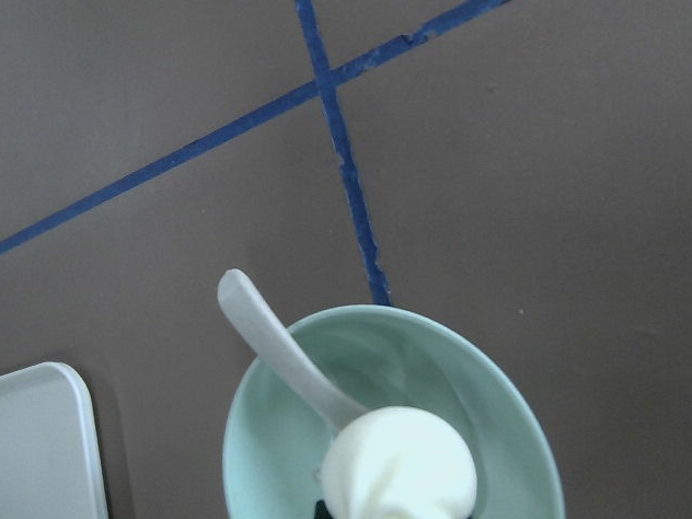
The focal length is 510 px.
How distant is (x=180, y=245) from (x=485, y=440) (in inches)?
8.21

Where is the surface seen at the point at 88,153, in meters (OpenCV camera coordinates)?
(-0.182, -0.075, 0.358)

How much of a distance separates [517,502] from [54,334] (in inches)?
12.70

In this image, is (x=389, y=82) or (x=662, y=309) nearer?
(x=662, y=309)

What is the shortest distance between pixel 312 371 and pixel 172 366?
0.457 ft

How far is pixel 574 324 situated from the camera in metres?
0.21

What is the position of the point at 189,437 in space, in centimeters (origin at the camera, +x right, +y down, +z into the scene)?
(-9.3, 10.6, 30.3)

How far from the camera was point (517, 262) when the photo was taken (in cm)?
22.6

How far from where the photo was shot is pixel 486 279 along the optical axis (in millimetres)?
232

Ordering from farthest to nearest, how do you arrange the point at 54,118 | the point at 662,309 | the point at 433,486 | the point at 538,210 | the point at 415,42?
the point at 54,118
the point at 415,42
the point at 538,210
the point at 662,309
the point at 433,486

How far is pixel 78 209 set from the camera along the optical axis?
359 millimetres

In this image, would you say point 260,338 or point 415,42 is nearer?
point 260,338

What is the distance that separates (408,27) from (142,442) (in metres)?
0.29

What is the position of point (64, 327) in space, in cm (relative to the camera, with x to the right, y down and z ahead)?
(-19.9, 4.8, 35.8)

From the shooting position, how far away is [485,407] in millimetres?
213

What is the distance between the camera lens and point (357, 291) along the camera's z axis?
260mm

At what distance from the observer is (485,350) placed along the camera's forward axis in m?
0.23

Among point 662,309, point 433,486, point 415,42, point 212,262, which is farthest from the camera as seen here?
point 212,262

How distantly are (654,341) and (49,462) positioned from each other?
14.94 inches

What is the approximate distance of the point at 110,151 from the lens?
0.35 m

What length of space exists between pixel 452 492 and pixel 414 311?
116 mm

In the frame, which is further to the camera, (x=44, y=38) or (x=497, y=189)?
(x=44, y=38)

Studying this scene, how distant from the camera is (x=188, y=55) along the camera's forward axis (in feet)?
1.05
